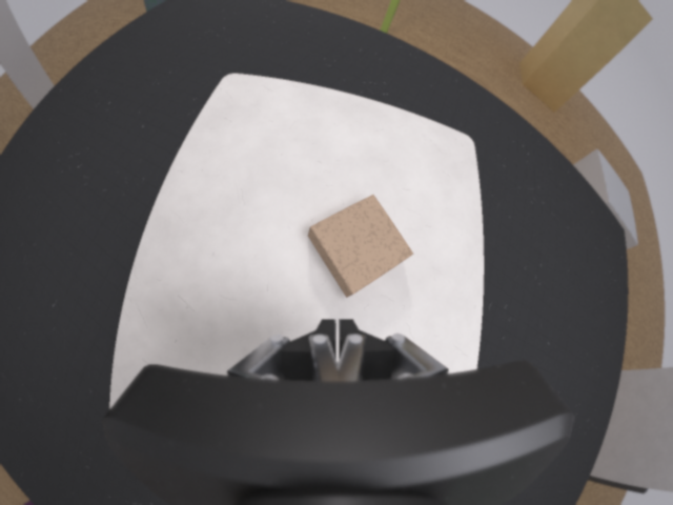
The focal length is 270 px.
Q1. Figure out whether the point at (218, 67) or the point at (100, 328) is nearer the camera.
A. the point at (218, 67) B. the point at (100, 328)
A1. B

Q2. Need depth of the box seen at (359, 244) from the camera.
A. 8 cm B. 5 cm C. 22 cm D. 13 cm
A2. C

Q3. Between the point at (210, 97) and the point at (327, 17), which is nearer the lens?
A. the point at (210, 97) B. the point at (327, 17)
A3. A

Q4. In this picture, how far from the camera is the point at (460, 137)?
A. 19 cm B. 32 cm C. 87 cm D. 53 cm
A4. B

